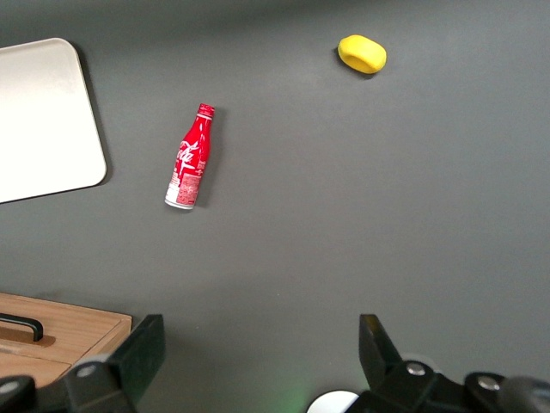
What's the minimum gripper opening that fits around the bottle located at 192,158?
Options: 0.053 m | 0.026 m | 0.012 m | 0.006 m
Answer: 0.053 m
